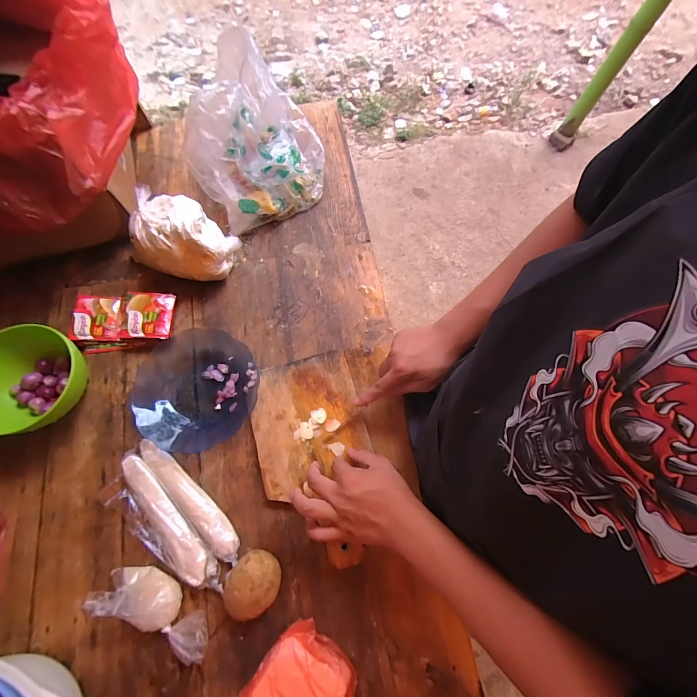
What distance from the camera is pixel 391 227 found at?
1.558 meters

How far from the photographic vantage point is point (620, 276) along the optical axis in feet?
0.624

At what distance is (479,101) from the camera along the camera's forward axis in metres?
1.777

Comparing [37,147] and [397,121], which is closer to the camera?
[37,147]

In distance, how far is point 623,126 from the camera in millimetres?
1577

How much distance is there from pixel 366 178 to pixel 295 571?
5.269ft

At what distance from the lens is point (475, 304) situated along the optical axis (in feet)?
1.398

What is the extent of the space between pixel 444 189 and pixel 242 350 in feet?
4.734

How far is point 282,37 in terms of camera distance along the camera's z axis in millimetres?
1762

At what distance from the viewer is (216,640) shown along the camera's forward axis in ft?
1.377

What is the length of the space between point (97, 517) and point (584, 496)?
58.1 centimetres

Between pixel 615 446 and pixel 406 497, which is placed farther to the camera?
pixel 406 497

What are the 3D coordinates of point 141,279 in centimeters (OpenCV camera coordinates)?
(-36.1, -12.0, 57.4)

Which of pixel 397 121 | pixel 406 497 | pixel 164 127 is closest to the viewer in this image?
pixel 406 497

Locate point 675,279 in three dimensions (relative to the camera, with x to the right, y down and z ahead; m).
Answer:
(0.163, -0.034, 0.163)

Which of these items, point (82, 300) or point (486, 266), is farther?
point (486, 266)

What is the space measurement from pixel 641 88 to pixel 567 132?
2.029ft

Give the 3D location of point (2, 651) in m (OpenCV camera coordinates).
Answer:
(-0.425, 0.372, 0.404)

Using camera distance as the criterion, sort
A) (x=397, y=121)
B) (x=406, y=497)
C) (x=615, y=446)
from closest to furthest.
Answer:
(x=615, y=446) < (x=406, y=497) < (x=397, y=121)

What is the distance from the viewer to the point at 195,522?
443mm

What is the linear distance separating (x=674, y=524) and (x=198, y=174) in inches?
27.71

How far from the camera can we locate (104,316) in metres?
0.529

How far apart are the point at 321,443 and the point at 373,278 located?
0.974 feet
